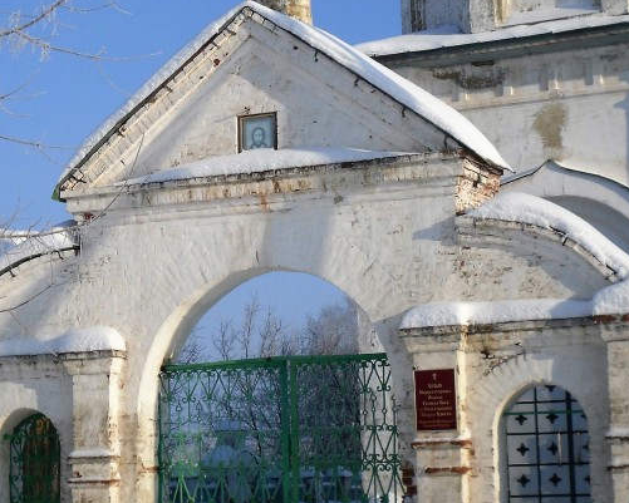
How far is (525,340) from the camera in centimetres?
1060

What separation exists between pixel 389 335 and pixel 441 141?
1.62 metres

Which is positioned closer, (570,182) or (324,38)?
(324,38)

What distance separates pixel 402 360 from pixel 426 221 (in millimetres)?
1135

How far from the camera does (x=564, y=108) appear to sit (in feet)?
51.8

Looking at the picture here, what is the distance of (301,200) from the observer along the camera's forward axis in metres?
11.4

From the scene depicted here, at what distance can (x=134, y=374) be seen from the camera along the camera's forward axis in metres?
11.7

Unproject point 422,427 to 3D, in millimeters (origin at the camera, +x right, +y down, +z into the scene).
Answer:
(831, 1358, 10666)

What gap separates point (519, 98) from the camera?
15961 millimetres

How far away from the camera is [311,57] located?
1161 cm

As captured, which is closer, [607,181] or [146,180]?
[146,180]

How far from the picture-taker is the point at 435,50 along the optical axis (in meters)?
15.9

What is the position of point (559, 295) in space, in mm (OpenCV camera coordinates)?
(1870, 334, 10600)

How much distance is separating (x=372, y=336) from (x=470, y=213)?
6191 millimetres

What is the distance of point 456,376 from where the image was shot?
1060 cm

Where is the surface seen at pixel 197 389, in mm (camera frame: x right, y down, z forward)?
(-1020, 1205, 11911)

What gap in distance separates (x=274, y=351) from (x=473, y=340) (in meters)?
37.7

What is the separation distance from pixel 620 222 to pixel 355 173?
17.4 ft

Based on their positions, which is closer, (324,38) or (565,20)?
(324,38)

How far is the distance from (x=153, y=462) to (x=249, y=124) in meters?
3.05

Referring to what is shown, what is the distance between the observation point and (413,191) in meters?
11.1
